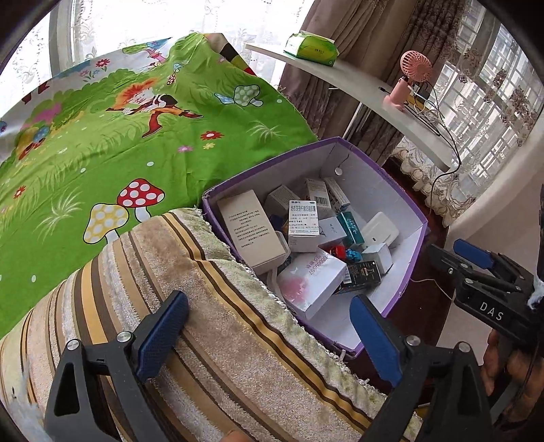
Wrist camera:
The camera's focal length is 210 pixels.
Question: How far into the scene is the spot at pixel (219, 261), counting from the camera?
Answer: About 143 mm.

Question: How far into the scene is the spot at pixel (358, 285), counting from the camera?
Answer: About 293 mm.

Question: How far into the scene is the spot at pixel (122, 151), counting from the camera?
Answer: About 246 mm.

